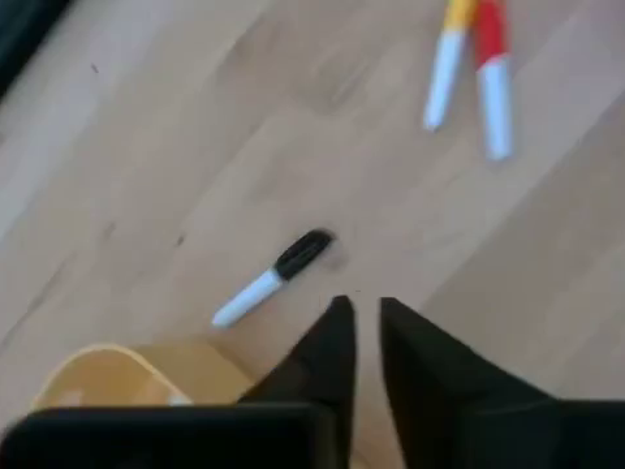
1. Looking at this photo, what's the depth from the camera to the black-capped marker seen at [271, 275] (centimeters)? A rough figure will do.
Roughly 24 centimeters from the viewpoint.
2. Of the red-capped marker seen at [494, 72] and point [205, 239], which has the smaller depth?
The red-capped marker seen at [494, 72].
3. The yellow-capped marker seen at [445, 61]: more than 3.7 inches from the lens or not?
Yes.
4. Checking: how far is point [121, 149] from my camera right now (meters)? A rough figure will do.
Maybe 0.28 meters.
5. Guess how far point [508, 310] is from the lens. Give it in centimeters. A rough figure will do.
Depth: 22 centimeters.
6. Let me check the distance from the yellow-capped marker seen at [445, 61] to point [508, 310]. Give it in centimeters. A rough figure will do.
Close to 14 centimeters.
